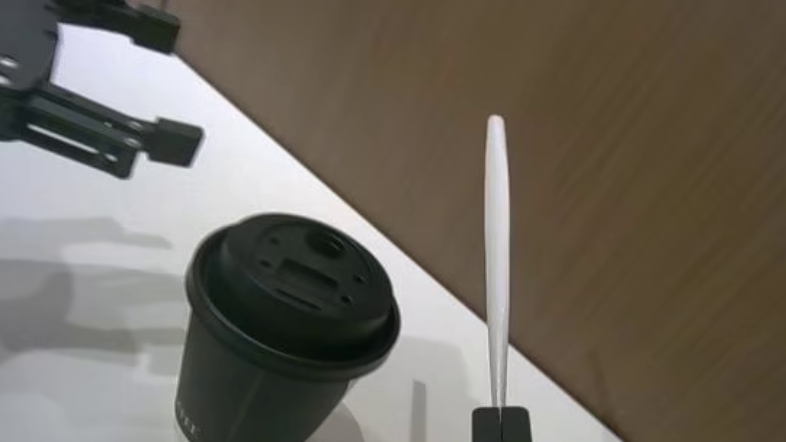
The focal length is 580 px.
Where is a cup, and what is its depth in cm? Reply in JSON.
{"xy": [294, 319], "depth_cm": 21.3}
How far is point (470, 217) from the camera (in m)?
0.473
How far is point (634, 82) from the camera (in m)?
0.383
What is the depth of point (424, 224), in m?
0.496
